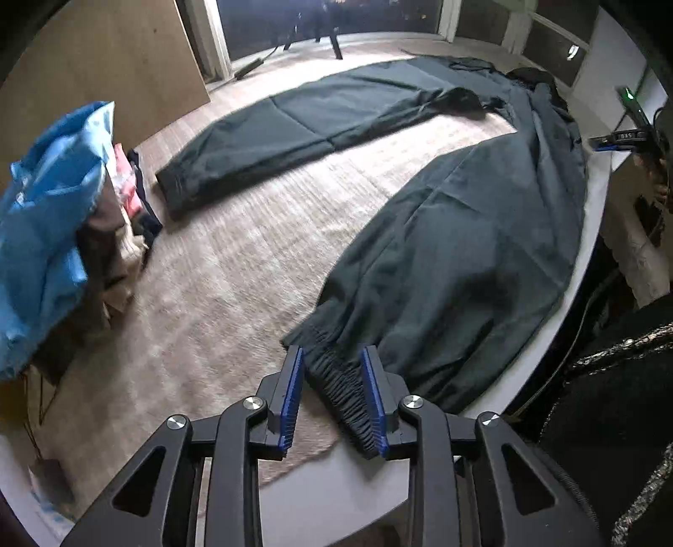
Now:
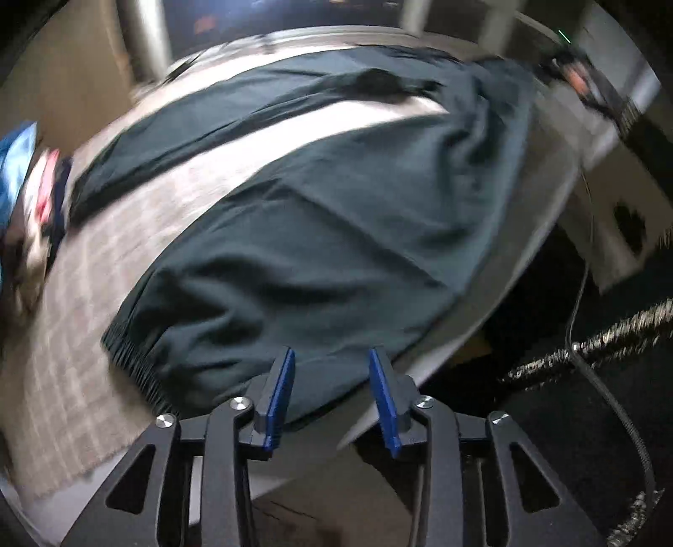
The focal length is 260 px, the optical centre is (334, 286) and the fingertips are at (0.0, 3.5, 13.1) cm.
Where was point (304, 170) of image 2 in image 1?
[447, 181]
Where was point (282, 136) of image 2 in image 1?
[409, 146]
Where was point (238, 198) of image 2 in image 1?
[408, 201]
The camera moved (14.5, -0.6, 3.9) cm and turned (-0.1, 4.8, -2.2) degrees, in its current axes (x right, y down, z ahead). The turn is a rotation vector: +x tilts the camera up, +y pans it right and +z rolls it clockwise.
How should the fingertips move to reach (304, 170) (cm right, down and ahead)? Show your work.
Same point in image 1: (447, 181)
Lens distortion: too large to triangulate
Estimated depth ≈ 23.2 cm
Right of the camera ≈ -2.9 cm
Down from the camera ≈ -11.1 cm
Offset = (right, down, depth) - fingertips = (-2.9, -11.1, 23.2) - (0.0, 3.5, 13.1) = (-2.9, -14.6, 10.1) cm
Between the fingers? no
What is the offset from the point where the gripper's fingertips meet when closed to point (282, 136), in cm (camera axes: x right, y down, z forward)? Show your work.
Same point in image 1: (409, 146)
Lens distortion: too large to triangulate
Estimated depth ≈ 27.0 cm
Right of the camera ≈ -6.2 cm
Down from the camera ≈ -17.8 cm
Offset = (right, down, depth) - fingertips = (-6.2, -17.8, 27.0) - (0.0, 3.5, 13.1) = (-6.2, -21.3, 13.9) cm
Between the fingers? no
